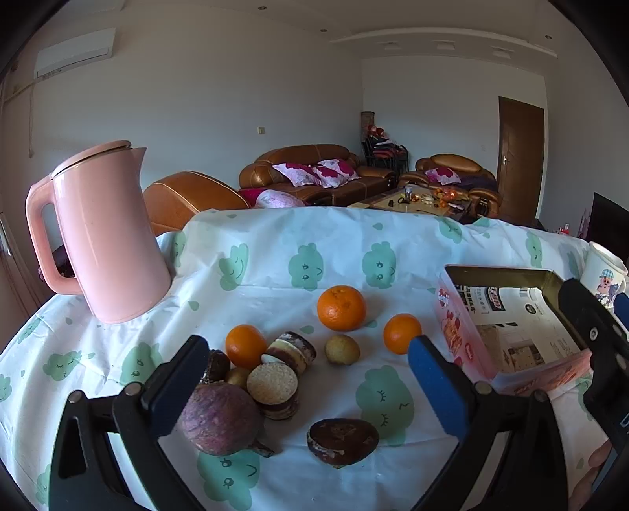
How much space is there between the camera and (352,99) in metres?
3.566

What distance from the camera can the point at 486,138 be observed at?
2.757 m

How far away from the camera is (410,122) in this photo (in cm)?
348.7

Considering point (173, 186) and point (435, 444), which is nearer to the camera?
point (435, 444)

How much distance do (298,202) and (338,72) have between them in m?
3.465

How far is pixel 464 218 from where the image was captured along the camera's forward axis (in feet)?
5.433

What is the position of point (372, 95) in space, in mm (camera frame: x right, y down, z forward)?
(1266, -3356, 3649)

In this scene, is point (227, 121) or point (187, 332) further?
point (227, 121)

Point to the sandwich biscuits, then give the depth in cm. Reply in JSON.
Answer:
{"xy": [275, 383], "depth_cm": 14.6}

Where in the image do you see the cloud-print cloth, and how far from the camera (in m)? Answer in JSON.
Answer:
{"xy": [275, 244], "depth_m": 0.316}

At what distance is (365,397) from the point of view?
159mm

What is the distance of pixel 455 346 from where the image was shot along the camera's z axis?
173mm

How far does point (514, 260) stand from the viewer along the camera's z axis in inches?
10.39

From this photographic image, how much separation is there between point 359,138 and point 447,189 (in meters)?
2.611

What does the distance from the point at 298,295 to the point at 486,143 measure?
4487 millimetres

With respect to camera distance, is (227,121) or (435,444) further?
(227,121)

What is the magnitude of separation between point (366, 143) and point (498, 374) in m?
4.430

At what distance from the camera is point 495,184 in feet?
8.631

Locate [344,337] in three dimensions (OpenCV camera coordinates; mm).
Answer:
(30, 56, 189)
